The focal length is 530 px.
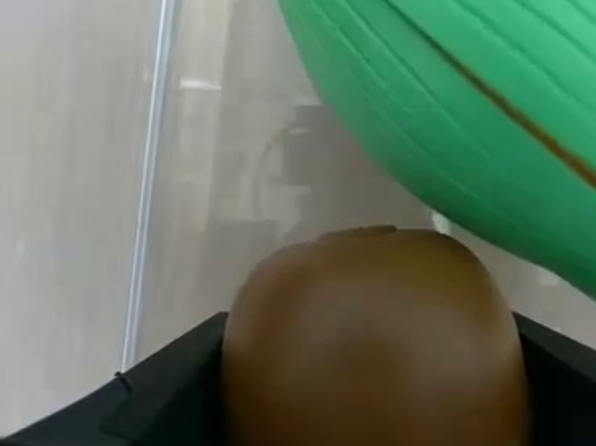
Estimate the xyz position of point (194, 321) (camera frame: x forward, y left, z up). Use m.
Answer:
(0.116, 0.023, -0.022)

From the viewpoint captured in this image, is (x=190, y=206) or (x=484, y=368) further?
(x=190, y=206)

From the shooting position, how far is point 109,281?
0.116 metres

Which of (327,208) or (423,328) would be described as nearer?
(423,328)

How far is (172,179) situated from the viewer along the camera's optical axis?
4.38 inches

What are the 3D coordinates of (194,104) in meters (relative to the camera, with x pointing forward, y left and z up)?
(0.109, 0.021, 0.024)

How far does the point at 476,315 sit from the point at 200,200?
0.203ft

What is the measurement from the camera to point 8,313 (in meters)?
0.118

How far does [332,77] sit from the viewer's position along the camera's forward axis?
0.239 ft

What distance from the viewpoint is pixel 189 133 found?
11.0 cm

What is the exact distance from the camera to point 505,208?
6.9 centimetres

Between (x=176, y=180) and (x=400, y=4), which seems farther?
(x=176, y=180)

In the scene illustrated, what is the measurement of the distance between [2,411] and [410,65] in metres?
0.119

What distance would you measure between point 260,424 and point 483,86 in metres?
0.053

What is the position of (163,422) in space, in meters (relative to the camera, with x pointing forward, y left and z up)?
(0.064, 0.017, -0.025)

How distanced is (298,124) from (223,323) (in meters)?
0.043

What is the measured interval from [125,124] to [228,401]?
0.062 metres

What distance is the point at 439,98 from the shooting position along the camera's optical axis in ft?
0.214

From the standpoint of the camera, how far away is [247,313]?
7.8cm

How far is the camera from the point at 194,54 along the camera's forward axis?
4.21 inches
